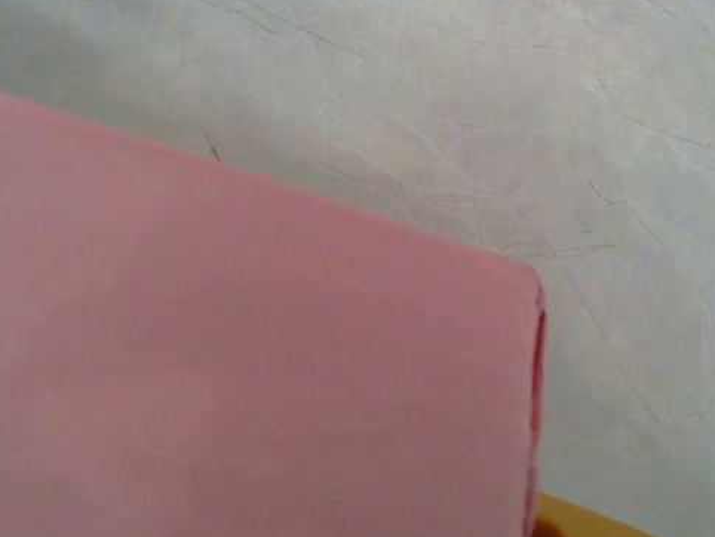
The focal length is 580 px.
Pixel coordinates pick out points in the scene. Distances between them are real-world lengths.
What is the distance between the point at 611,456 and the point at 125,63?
0.578ft

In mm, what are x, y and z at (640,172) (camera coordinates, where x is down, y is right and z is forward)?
(-33, 99, 199)

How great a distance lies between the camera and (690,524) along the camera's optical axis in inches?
6.02

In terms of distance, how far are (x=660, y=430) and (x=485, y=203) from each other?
8.3 centimetres

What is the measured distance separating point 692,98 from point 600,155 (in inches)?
2.30

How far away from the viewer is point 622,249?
18.4 cm

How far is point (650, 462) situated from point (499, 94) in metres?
0.125

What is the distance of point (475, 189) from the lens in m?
0.180

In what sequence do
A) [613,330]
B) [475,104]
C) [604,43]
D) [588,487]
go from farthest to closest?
[604,43] → [475,104] → [613,330] → [588,487]

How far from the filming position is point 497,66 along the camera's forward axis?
20.3cm

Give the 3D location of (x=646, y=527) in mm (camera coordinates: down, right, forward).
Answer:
(69, 77, 150)

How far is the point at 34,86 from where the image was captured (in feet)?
0.527

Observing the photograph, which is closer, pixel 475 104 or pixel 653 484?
pixel 653 484

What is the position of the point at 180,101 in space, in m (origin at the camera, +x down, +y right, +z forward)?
(-0.048, -0.051, 0.169)

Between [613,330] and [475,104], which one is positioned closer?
[613,330]

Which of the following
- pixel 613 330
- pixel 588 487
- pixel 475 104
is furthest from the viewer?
pixel 475 104

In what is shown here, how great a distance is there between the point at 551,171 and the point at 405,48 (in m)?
0.064

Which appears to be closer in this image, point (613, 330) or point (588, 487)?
point (588, 487)

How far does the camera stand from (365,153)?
0.176 m

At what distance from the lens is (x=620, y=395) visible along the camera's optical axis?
16.3 centimetres

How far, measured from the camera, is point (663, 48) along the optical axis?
22.8 cm

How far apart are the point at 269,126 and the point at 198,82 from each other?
0.025 meters

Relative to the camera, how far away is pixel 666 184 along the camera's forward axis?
0.199 metres
